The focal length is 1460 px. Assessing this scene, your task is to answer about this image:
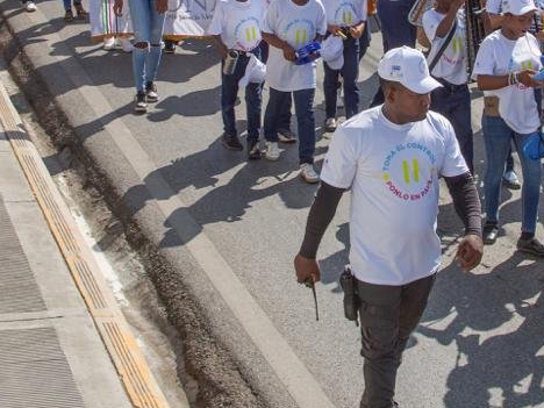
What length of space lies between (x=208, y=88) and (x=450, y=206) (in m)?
3.66

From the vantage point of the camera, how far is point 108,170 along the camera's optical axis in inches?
422

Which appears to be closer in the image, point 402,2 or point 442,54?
point 442,54

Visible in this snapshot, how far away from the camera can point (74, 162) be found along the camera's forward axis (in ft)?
37.0

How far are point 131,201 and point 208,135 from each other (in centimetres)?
158

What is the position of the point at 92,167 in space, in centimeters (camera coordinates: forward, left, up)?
(1092, 130, 27)

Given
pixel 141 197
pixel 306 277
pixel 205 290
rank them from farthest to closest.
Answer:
1. pixel 141 197
2. pixel 205 290
3. pixel 306 277

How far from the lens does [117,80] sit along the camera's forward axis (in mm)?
13051

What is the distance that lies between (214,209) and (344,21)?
1.68m

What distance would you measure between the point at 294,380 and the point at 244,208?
8.89 feet

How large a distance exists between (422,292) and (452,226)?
3182mm

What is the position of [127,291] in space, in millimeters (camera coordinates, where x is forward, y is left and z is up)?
(8946, 848, -511)

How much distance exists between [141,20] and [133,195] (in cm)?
241

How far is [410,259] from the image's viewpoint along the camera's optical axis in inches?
246

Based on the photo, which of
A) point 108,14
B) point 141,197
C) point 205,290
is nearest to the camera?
point 205,290

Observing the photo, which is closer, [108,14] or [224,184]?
[224,184]

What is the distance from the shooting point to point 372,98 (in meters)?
12.6

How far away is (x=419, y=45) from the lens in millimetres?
11656

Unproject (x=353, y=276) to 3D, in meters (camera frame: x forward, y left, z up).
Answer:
(6.30, -0.35, -0.31)

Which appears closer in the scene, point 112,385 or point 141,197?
point 112,385

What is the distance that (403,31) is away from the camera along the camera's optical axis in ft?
38.5

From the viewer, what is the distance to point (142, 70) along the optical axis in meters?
12.1

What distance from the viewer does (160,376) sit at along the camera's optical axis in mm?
7819
